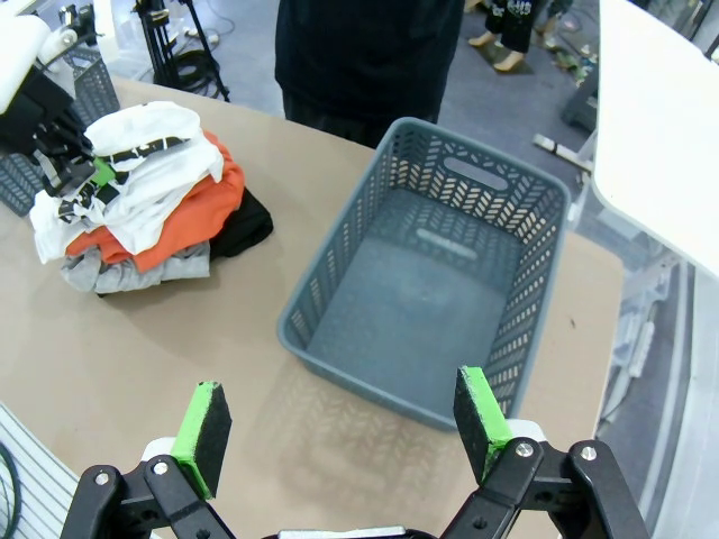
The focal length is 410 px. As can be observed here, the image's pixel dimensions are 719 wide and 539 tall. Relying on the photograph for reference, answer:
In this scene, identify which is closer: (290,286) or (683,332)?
(290,286)

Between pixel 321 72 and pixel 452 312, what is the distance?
0.483 meters

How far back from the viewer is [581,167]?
5.753ft

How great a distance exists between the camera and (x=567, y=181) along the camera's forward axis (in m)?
1.727

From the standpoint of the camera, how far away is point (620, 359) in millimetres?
1305

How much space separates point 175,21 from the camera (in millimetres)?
2058

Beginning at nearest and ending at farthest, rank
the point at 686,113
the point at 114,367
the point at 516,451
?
1. the point at 516,451
2. the point at 114,367
3. the point at 686,113

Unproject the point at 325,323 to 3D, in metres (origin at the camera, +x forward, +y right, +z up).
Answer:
(0.473, -0.040, -0.049)

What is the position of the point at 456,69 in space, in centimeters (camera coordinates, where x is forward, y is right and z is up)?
(200.1, 53.2, 117.1)

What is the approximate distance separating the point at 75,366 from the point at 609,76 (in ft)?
3.870

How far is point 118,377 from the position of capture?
43.4 centimetres

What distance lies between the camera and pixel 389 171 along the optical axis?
0.508 m

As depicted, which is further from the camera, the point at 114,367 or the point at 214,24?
the point at 214,24

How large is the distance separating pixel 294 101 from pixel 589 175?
1.588 metres

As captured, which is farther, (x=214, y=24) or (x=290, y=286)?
(x=214, y=24)

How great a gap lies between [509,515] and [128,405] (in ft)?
1.567

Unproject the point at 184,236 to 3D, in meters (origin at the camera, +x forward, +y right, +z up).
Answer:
(0.413, -0.189, 0.049)

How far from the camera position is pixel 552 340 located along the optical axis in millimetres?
481

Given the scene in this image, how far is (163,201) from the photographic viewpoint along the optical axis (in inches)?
14.89

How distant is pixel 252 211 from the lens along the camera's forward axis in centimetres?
49.0

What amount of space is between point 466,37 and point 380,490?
2527mm

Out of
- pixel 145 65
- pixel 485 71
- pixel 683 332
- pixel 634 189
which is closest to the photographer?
pixel 634 189

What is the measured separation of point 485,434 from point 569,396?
1.414 ft
